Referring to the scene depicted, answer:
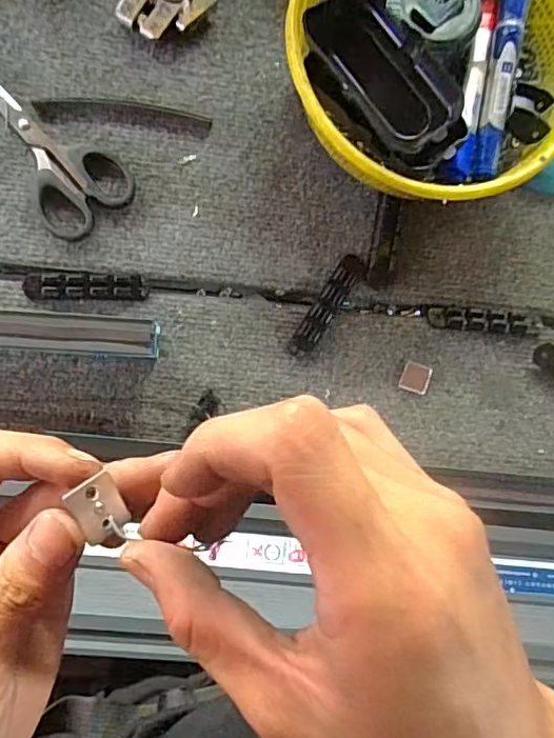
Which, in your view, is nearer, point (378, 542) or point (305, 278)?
point (378, 542)

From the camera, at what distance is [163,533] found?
0.177m

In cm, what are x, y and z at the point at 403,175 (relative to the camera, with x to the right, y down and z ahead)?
(7.8, -11.9, 37.0)

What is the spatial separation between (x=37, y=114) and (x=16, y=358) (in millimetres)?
166

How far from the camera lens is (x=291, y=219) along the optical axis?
417 millimetres

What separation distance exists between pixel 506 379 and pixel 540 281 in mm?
77

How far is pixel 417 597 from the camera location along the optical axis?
0.125m

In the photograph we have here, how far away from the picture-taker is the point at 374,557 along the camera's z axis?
0.125 m

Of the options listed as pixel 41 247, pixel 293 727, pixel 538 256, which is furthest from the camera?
pixel 538 256

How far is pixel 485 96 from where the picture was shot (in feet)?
1.297

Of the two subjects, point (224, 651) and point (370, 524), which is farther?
point (224, 651)

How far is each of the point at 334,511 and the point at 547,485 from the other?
35.6 centimetres

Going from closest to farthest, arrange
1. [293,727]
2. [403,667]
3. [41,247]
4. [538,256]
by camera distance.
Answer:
1. [403,667]
2. [293,727]
3. [41,247]
4. [538,256]

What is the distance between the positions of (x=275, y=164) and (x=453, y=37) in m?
0.135

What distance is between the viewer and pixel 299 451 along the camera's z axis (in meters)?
0.125

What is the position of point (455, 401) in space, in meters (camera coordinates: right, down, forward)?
(0.126, 0.023, 0.422)

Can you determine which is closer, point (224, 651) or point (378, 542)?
point (378, 542)

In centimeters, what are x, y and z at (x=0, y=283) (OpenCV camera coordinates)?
(-18.5, -5.7, 39.3)

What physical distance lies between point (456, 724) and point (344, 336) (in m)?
0.300

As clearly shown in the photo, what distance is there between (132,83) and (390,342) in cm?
25.5

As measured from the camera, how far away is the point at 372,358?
0.417m

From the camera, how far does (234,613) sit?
16.1 cm

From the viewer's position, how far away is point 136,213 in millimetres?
405
